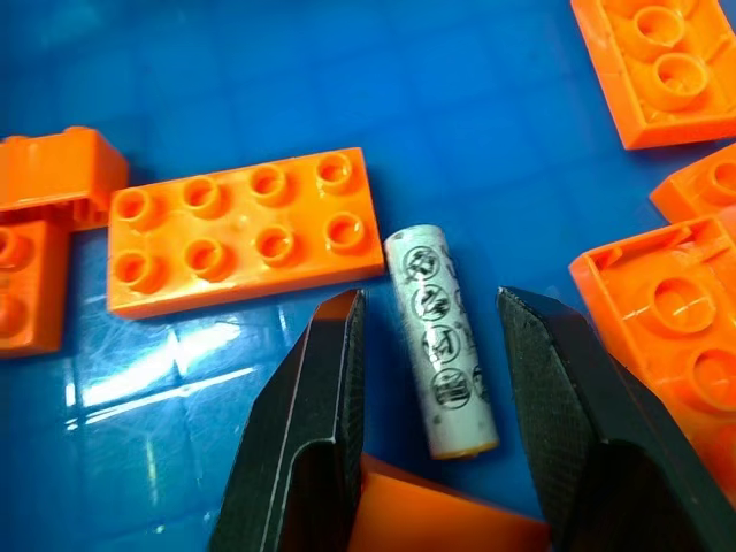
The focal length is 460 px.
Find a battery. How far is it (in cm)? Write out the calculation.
Pixel: (453, 397)
Opposite edges: (415, 226), (466, 456)
Apparent size = √((466 − 415)² + (456 − 226)²) = 236 px
Actual size ≈ 4.9 cm
Depth = focal length × actual size / apparent size = 460 × 4.9 / 236 = 9.6 cm
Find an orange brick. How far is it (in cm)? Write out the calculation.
Pixel: (215, 238)
Opposite edges: (110, 257), (372, 210)
Apparent size = √((372 − 110)² + (257 − 210)²) = 266 px
Actual size ≈ 6.1 cm
Depth = focal length × actual size / apparent size = 460 × 6.1 / 266 = 10.5 cm
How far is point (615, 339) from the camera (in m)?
0.094
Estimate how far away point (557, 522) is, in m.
0.073
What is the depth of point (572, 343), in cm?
7.5
